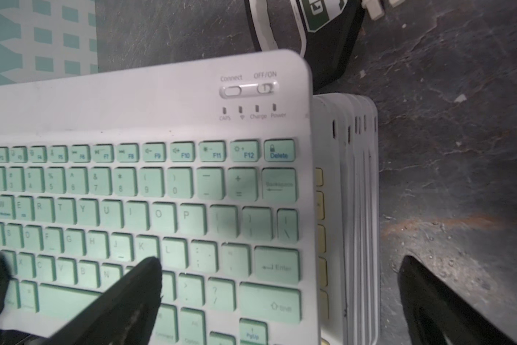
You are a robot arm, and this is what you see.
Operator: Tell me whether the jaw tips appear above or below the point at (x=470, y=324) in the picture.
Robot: Above.
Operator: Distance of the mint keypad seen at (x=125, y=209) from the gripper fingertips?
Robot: Approximately 88 millimetres.
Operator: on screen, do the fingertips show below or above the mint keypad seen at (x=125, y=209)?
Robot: Below.
